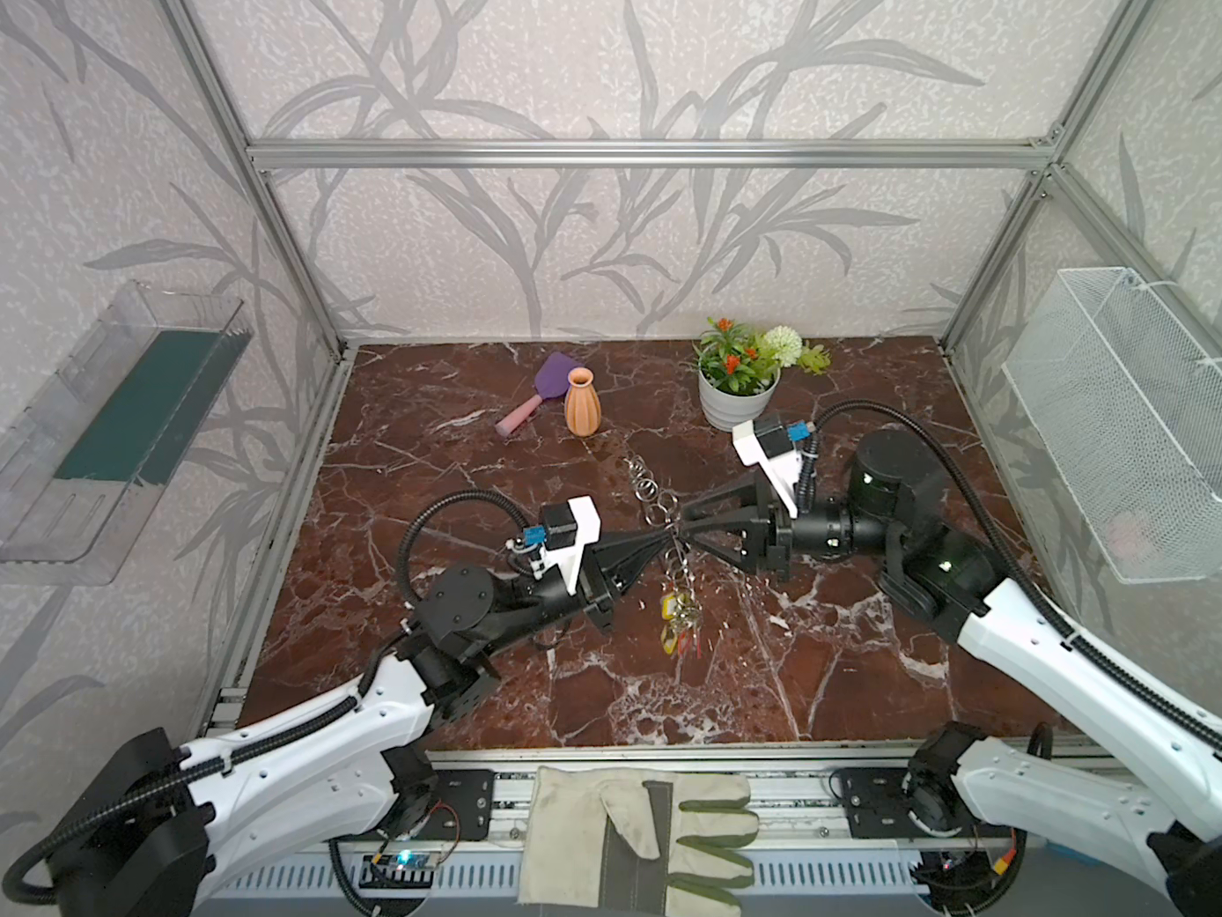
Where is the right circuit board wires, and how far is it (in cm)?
(963, 883), 72.4 cm
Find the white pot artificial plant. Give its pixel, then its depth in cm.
(738, 370), 98.8 cm
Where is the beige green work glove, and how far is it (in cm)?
(597, 845), 72.4 cm
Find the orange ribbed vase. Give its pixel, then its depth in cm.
(583, 410), 103.4 cm
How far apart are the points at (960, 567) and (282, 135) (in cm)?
102.8
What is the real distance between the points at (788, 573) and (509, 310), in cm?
80.0
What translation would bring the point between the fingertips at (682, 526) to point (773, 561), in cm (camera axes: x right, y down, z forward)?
7.6, 2.2, -4.8
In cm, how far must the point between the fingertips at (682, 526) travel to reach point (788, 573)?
10.7
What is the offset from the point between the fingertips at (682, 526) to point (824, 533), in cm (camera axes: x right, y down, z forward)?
12.4, -0.1, -4.0
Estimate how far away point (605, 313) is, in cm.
122.4
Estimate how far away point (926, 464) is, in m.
0.529
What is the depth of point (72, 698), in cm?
68.4
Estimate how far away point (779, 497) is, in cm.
57.7
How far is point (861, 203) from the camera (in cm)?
105.5
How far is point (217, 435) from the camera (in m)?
0.926
